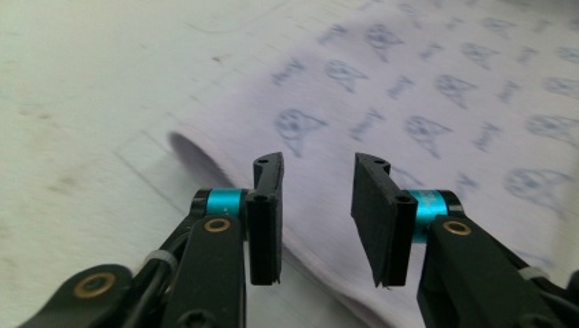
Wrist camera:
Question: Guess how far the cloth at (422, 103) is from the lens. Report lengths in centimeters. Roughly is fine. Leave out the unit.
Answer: 21

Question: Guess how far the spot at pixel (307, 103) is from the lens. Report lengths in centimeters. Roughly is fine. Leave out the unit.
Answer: 20

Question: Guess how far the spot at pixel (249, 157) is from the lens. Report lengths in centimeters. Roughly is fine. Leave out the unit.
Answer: 17

